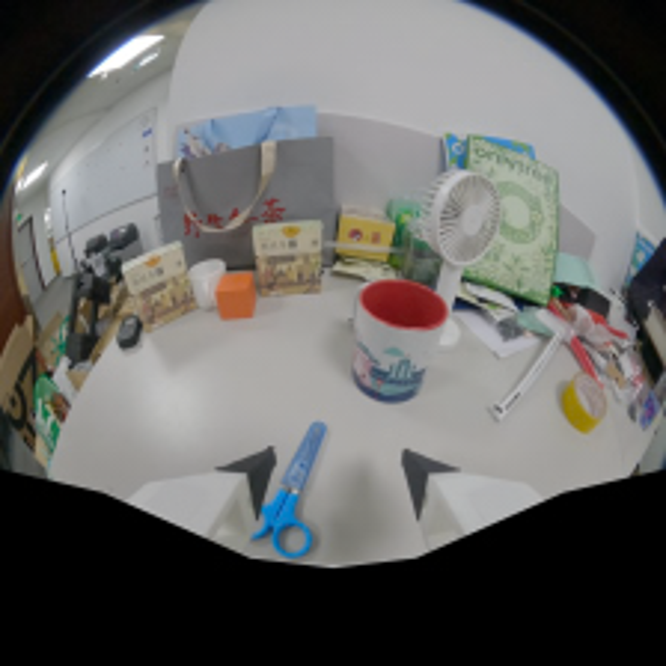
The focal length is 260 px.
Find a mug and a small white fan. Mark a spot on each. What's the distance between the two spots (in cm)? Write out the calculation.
Mug: at (396, 328), depth ~ 19.2 cm
Small white fan: at (462, 209), depth ~ 22.0 cm
Offset across the image ~ 15.0 cm
Depth offset = 22.0 - 19.2 = 2.8 cm
Distance = sqrt(offset across the image**2 + depth offset**2) = sqrt(15.0**2 + 2.8**2) = 15.3 cm
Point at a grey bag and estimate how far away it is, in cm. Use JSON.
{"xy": [212, 203], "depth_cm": 33.4}
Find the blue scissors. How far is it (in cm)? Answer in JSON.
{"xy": [277, 515], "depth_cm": 16.0}
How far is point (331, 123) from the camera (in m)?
0.368
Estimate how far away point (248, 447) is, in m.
0.209
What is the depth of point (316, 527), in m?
0.156
